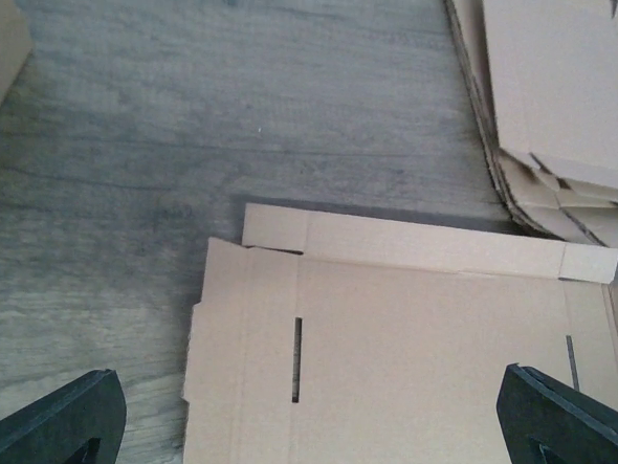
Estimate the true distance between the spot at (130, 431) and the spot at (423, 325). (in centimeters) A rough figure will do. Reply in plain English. I get 18 cm.
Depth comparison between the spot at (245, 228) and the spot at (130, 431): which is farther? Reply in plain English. It's the spot at (245, 228).
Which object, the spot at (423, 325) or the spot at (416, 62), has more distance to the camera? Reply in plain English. The spot at (416, 62), I'd say.
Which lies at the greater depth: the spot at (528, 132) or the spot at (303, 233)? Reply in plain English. Looks like the spot at (528, 132).
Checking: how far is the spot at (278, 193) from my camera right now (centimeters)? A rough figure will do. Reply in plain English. Roughly 28 cm from the viewpoint.
